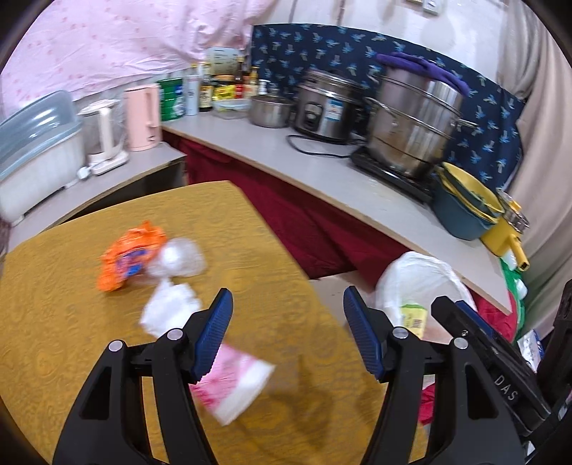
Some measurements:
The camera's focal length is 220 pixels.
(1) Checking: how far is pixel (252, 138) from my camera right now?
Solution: 66.2 centimeters
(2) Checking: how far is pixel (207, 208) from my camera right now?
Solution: 41.8 centimeters
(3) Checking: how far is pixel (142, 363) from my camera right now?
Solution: 5.9 centimeters
